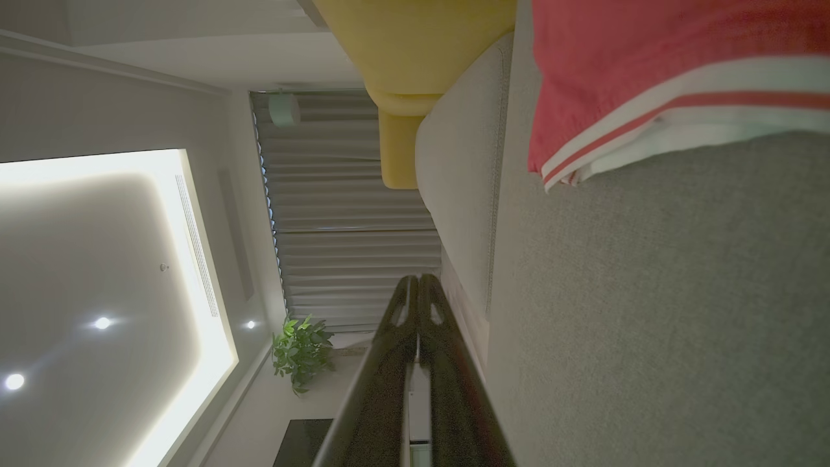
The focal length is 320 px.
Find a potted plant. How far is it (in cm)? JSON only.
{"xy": [301, 347], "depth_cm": 349.1}
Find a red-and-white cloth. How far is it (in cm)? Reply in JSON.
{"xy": [675, 75], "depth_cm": 9.3}
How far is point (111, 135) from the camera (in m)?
2.02
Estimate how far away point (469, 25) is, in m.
0.55
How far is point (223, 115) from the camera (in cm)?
325.2
